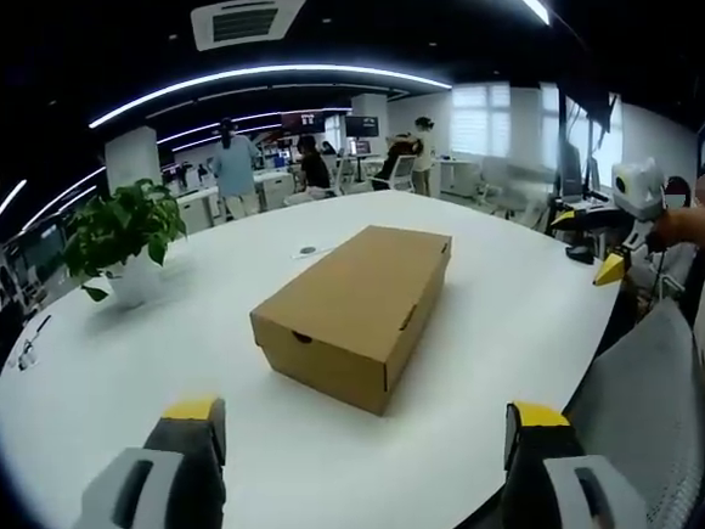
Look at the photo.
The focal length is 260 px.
distance from the spot at [464, 189] to the brown cardboard shoe box at [357, 307] (inches) = 184
distance the spot at [300, 281] to the spot at [213, 283] (inches) = 13
range the spot at [531, 155] to the spot at [584, 265] (inches) = 163
the brown cardboard shoe box at [357, 307] camera depth (inches) = 10
distance from camera to the spot at [584, 265] (inches) = 19
measured distance the spot at [368, 69] to the spot at [192, 299] (inches) = 188
the spot at [213, 283] depth estimate (inches) = 21
estimated depth of the spot at [531, 155] (inches) = 129
